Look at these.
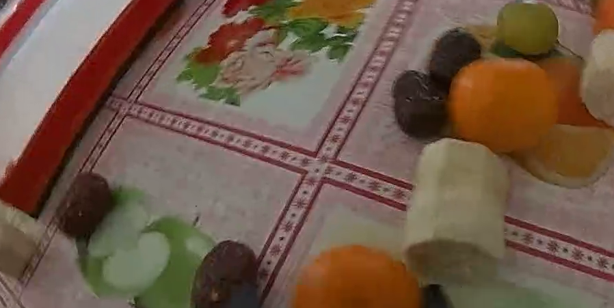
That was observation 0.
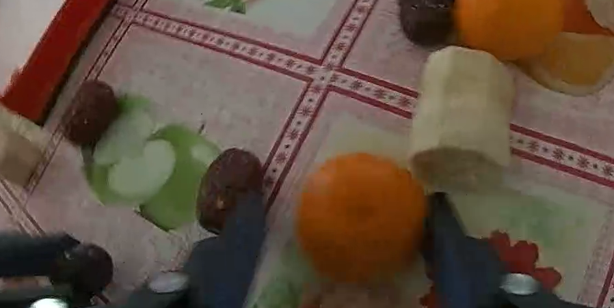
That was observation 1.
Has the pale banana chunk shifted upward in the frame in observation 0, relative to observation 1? no
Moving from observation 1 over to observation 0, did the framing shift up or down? up
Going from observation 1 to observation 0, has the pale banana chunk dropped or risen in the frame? dropped
